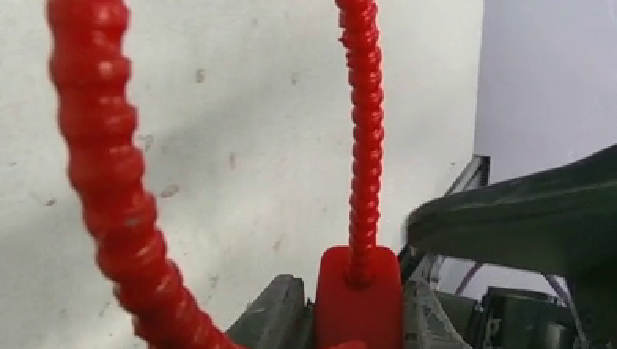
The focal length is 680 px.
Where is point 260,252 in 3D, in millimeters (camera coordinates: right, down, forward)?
(-22, 37, 327)

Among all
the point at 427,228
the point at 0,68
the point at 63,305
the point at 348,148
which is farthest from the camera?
the point at 348,148

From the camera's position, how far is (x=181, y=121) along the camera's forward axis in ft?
0.844

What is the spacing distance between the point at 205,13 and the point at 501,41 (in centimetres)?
53.3

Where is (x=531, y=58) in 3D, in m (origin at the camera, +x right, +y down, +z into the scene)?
(0.240, -0.124, 0.718)

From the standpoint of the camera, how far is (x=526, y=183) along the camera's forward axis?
0.158 meters

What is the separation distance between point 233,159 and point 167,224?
0.048 meters

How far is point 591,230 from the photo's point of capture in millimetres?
169

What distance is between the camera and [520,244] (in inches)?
6.70

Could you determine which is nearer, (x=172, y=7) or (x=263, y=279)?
(x=172, y=7)

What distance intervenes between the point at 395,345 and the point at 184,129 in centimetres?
17.6

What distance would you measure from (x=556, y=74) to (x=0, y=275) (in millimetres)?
640

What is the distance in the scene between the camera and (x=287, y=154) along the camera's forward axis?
0.338 metres

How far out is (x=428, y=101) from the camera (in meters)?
0.545

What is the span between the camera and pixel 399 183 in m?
0.508

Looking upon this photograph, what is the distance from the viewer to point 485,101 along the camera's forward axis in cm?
75.7

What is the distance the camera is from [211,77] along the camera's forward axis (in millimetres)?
272

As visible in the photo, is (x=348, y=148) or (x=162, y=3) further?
(x=348, y=148)

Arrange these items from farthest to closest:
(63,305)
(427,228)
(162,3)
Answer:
1. (162,3)
2. (63,305)
3. (427,228)

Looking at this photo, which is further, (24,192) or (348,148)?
(348,148)

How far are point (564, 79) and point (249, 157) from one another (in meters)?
0.513

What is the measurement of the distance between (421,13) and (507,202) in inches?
14.26

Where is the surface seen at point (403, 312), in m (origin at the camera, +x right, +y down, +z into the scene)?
(0.017, 0.025, 0.122)
